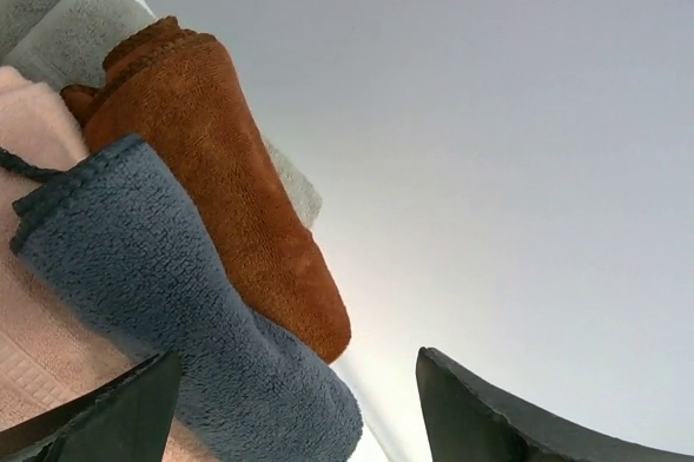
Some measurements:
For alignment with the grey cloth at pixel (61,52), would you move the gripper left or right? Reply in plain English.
With respect to the fingers, the grey cloth at pixel (61,52) is located on the left.
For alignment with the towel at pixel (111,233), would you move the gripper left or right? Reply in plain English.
With respect to the fingers, the towel at pixel (111,233) is located on the left.
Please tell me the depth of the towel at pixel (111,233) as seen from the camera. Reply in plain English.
From the lens, the towel at pixel (111,233) is about 13.5 centimeters away.
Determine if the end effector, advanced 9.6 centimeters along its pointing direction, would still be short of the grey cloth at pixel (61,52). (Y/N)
Y
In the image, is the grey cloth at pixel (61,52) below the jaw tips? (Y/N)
N.
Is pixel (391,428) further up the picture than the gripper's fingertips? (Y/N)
N.
